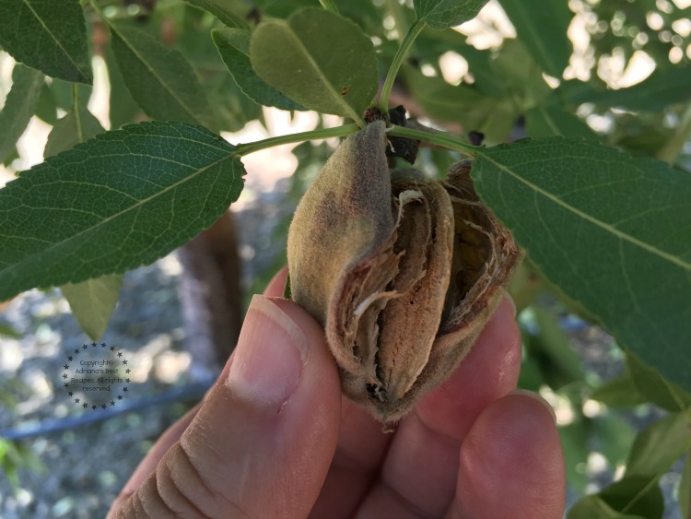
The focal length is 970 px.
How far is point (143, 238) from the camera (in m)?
0.13
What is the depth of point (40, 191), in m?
0.13
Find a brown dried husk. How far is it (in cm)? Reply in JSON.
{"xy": [395, 271], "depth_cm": 13.9}
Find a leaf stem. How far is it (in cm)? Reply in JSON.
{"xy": [296, 138], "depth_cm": 14.2}
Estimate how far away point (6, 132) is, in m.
0.16
